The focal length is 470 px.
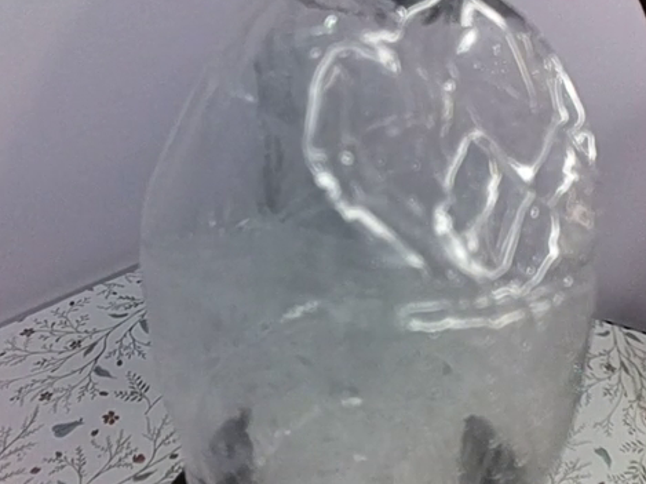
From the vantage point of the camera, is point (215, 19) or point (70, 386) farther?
point (215, 19)

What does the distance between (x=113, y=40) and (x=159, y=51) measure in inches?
3.15

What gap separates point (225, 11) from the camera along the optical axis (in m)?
0.69

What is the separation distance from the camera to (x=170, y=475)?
1.155 feet

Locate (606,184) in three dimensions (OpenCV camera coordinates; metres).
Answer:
(0.389, -0.074, 0.560)

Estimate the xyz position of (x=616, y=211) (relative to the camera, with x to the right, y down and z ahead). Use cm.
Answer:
(40.9, -3.6, 56.7)

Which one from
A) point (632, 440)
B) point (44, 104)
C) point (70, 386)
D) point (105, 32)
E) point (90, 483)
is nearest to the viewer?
point (90, 483)

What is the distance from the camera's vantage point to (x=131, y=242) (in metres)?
0.68

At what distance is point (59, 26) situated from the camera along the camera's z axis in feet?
1.58

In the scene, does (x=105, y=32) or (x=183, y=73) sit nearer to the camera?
(x=105, y=32)

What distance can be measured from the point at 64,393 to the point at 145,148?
376 millimetres

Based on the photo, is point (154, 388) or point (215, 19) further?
point (215, 19)

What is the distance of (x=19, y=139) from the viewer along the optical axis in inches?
19.20

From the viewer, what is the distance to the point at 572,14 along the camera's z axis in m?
0.50

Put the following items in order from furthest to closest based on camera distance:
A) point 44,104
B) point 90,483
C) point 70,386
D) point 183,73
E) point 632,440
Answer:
point 183,73
point 44,104
point 70,386
point 632,440
point 90,483

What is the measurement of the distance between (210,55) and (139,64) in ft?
0.45

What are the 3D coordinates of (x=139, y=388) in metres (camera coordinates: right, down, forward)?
(-0.188, 0.152, 0.445)

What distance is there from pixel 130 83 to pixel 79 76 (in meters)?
0.08

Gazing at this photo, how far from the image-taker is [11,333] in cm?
49.2

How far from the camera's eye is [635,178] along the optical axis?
0.54 m

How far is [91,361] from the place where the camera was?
1.540 feet

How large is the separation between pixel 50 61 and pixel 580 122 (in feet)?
2.27

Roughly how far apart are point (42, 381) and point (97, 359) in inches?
2.74
